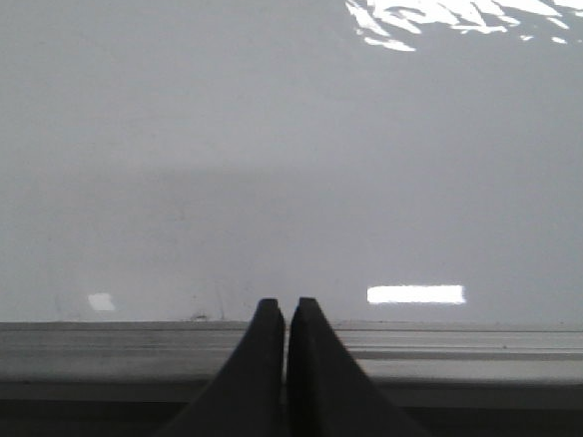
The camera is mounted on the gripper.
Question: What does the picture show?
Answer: It shows a shiny white board-like surface with a grey metal rail along its bottom edge and dark gripper tips in front.

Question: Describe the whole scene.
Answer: A glossy white surface that looks like a whiteboard fills most of the view, with bright reflections at the top right and lower right. A grey metal rail runs across below it, with a dark area underneath. The dark tips of the gripper point up from the bottom centre.

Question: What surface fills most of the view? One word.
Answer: Whiteboard

Question: Using depth, how far is the surface at (556, 365) from the whiteboard at (267, 155)? A rough figure will do.
Answer: approx 0.12m

